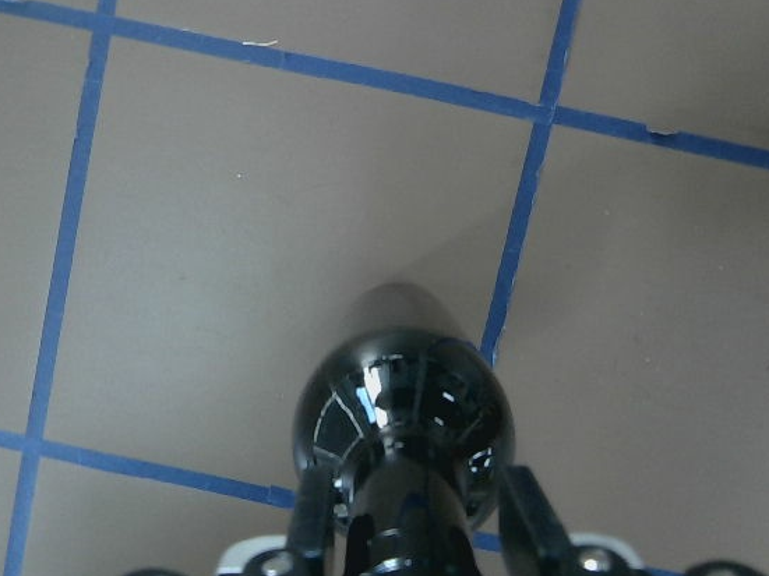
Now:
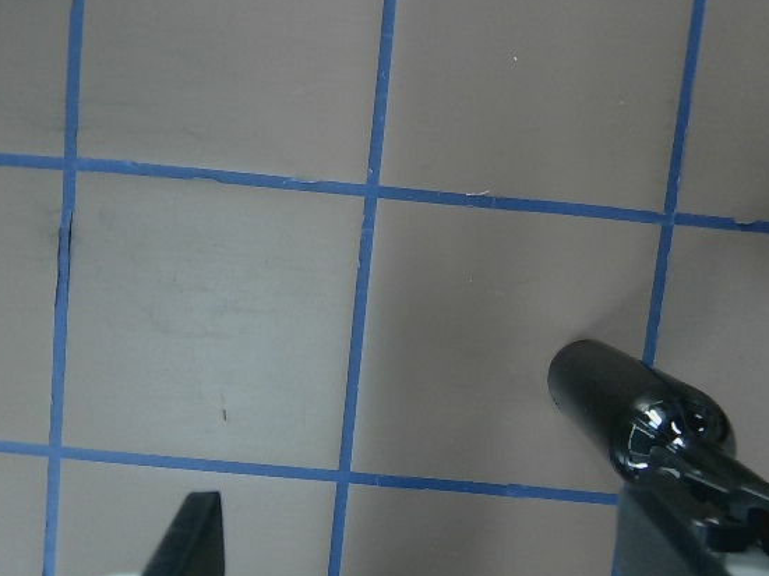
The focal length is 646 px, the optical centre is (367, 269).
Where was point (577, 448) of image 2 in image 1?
hidden
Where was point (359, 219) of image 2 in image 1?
[81, 64]
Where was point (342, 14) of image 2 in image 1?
out of view
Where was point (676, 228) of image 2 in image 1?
[555, 129]
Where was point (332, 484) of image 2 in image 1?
[16, 456]
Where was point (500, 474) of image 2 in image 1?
[260, 471]
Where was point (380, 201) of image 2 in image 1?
[114, 40]
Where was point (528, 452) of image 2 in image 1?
hidden
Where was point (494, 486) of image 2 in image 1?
[250, 486]
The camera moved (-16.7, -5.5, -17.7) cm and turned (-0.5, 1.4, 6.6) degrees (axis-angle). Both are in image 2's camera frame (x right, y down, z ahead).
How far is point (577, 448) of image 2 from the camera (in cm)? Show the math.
In image 1: hidden, so can't triangulate
Depth ≈ 53.9 cm
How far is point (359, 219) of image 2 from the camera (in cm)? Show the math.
In image 1: (81, 64)
Lens distortion: small
With the camera's turn undone = (81, 64) rotated by (0.5, -1.4, -6.6) degrees = (39, 91)
Disparity in x = 39 - 359 = -320 px
Pixels from centre = 39 - 367 = -328 px
Depth = (focal length × move right - pixels from centre × move ahead) / disparity = (646 × (-16.7) - (-328) × (-17.7)) / (-320) = (-10788.2 - 5805.6) / (-320) = -16593.8 / (-320) = 51.9 cm
